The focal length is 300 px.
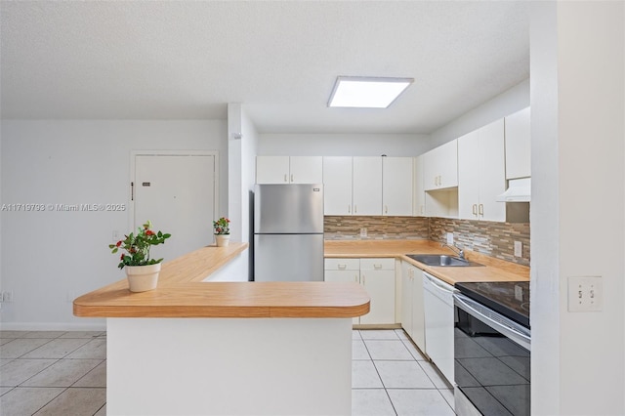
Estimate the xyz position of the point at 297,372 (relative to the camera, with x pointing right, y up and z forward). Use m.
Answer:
(-0.06, -0.64, 1.18)

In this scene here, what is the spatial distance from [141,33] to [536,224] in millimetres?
2228

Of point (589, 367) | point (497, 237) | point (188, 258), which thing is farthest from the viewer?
point (497, 237)

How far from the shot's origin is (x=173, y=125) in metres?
3.68

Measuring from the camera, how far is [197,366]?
3.86 feet

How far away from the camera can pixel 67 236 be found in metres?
3.63

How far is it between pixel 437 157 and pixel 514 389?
2.25m

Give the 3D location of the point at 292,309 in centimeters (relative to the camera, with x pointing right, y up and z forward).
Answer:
(-7, -37, 112)

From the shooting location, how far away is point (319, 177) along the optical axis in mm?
3762

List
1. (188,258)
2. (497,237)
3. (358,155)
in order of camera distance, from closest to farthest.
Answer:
(188,258)
(497,237)
(358,155)

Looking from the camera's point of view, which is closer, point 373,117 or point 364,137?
point 373,117

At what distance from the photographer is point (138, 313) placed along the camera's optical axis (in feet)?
3.66

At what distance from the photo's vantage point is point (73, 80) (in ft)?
8.14

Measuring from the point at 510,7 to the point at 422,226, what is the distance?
2.90 metres

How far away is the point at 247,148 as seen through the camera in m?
3.31

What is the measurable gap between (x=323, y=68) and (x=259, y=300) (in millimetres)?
1724

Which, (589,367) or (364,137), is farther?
(364,137)

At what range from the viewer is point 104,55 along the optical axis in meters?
2.06

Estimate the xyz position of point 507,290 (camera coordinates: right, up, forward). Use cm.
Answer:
(117, -50, 183)

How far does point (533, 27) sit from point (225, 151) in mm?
3216

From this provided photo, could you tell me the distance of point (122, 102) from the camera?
118 inches

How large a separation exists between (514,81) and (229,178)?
2.59m

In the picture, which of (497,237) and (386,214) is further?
(386,214)
